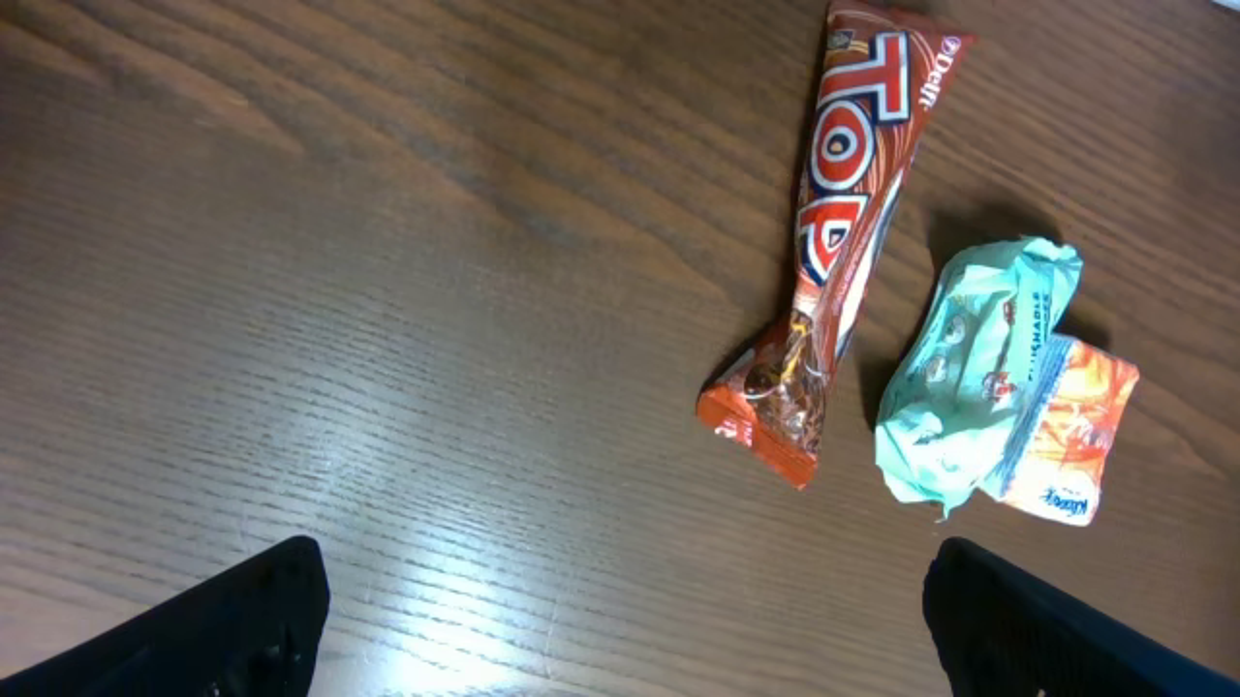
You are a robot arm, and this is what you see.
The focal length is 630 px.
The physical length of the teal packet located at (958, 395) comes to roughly 11.2 centimetres.
